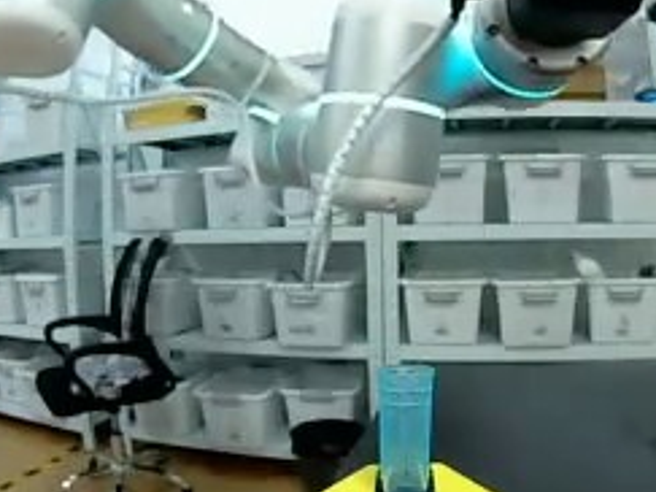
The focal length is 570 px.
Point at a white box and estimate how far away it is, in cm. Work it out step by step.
Pixel: (538, 309)
Edge pixels: (500, 313), (573, 313)
Apparent size = 573 - 500 = 73 px
True size: about 24.8 cm
Depth = focal length * true size / apparent size = 570 * 24.8 / 73 = 193.6 cm
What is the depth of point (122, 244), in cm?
214.7
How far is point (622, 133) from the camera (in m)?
2.242
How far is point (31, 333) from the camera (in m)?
2.240
